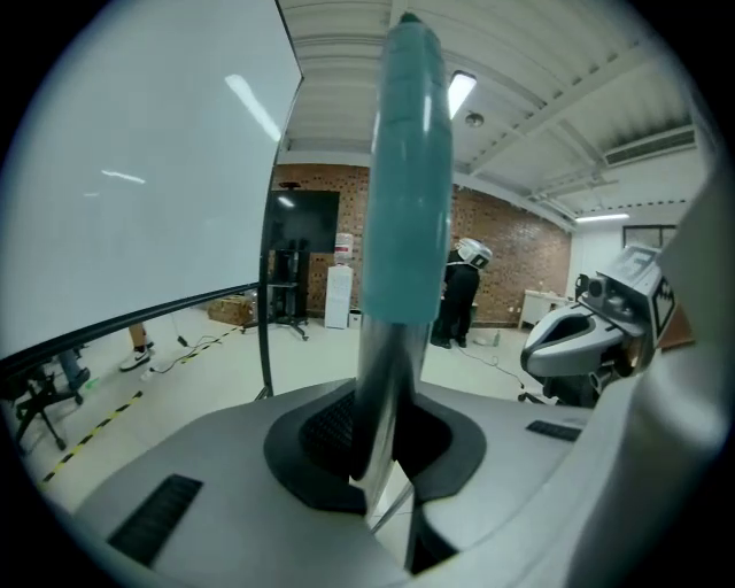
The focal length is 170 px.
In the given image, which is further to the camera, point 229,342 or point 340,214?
point 340,214

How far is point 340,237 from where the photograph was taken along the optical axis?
218.1cm

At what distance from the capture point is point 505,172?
2196mm

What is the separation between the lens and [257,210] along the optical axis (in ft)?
1.452

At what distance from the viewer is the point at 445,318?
2.089 meters

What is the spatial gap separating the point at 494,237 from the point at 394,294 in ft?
11.647

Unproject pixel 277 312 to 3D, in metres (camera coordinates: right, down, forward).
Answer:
(-1.232, 0.282, 2.176)

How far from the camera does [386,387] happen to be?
5.9 centimetres

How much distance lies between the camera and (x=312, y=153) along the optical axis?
7.264 feet

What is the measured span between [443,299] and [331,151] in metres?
2.756

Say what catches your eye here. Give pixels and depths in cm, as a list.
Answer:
- broom handle (404, 173): 5.5 cm

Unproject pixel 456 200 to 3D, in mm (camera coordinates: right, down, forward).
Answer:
(1442, -1511, 2489)

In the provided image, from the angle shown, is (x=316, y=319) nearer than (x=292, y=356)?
No

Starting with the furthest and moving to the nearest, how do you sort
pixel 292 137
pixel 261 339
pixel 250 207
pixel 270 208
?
pixel 292 137 > pixel 261 339 > pixel 270 208 > pixel 250 207

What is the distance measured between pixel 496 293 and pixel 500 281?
22.6 cm

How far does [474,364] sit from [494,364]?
0.884ft

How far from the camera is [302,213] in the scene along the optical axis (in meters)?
1.743

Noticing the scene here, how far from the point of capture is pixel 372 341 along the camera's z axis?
6.1cm
